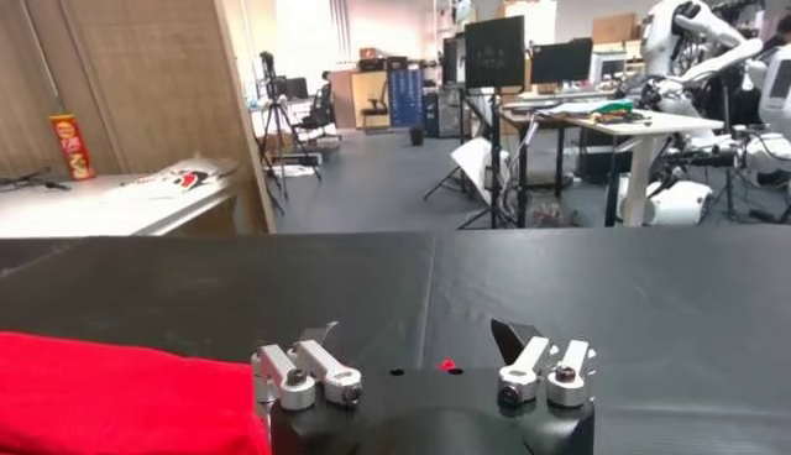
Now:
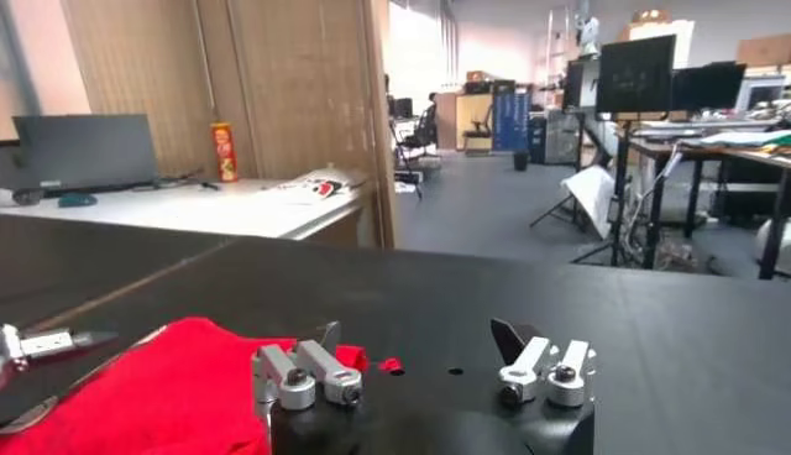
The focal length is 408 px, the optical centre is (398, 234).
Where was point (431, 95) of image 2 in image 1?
[325, 74]
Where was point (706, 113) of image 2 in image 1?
[565, 85]
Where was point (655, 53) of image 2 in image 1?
[509, 32]
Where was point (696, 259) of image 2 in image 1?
[562, 215]
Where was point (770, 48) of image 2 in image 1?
[616, 26]
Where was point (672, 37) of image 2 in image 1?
[521, 18]
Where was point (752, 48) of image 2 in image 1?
[602, 26]
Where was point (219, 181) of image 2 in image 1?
[70, 179]
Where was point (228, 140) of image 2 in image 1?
[74, 133]
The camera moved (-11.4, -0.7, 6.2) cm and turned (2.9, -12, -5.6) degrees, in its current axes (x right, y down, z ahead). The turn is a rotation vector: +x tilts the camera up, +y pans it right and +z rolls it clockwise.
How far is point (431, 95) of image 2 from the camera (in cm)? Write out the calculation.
Match in image 1: (325, 74)
Lens distortion: small
Without the rotation = (325, 74) rotated by (-2.9, 12, 5.6) degrees = (426, 97)
Parallax in x = 426 − 431 = -5 px, too small to triangulate
Estimated depth ≈ 637.7 cm
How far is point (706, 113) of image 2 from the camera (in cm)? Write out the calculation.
Match in image 1: (565, 85)
Lens distortion: small
Without the rotation = (565, 85) rotated by (-2.9, 12, 5.6) degrees = (687, 115)
Parallax in x = 687 − 706 = -19 px
Pixels from centre = 687 − 398 = 289 px
Depth = (focal length × move right − pixels from centre × move ahead) ÷ parallax = (408 × (-11.4) − 289 × 6.2) ÷ (-19) = (-4651.2 − 1791.8) ÷ (-19) = -6443 ÷ (-19) = 339.1 cm
